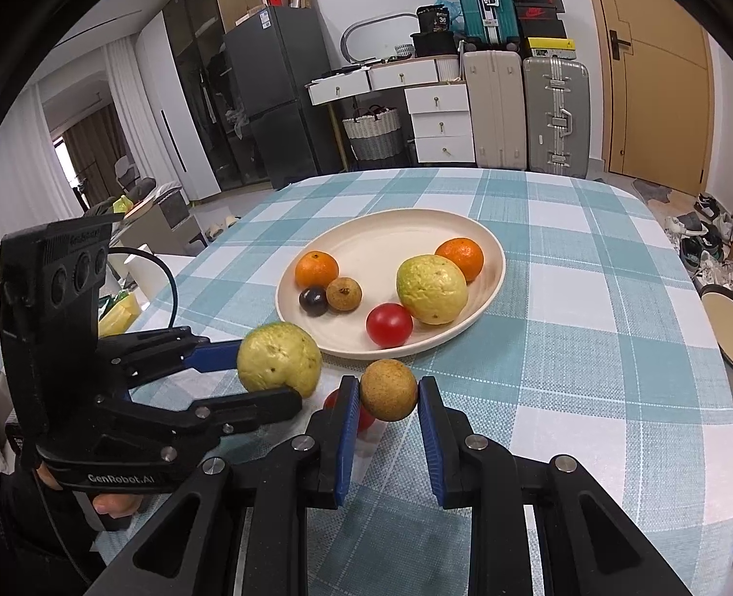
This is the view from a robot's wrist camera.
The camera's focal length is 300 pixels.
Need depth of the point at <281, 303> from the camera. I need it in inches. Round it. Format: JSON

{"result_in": 10}

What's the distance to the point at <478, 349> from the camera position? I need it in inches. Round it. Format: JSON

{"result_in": 8}

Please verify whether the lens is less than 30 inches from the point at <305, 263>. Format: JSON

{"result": true}

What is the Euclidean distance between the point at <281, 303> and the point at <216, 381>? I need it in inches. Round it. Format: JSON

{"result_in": 4}

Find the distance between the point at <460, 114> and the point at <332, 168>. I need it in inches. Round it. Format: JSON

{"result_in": 42}

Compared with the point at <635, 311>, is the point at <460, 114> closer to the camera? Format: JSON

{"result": false}

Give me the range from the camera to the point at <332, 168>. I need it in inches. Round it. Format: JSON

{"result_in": 85}

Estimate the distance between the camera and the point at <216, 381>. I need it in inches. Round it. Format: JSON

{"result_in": 10}

